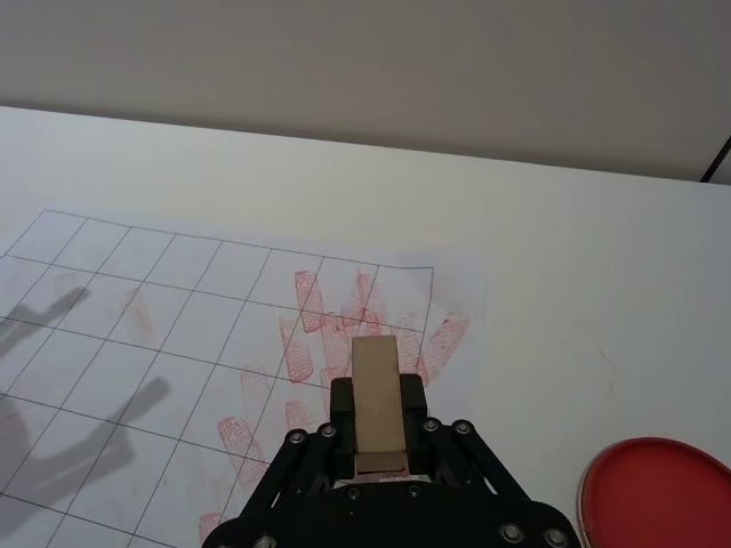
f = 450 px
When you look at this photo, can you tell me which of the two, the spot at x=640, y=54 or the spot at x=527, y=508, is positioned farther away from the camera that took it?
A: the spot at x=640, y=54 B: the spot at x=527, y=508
A
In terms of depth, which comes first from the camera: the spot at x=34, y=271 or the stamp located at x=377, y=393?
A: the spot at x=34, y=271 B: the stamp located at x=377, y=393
B
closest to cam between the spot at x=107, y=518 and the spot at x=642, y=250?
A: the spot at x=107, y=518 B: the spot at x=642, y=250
A
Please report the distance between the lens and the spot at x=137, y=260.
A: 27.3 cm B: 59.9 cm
A
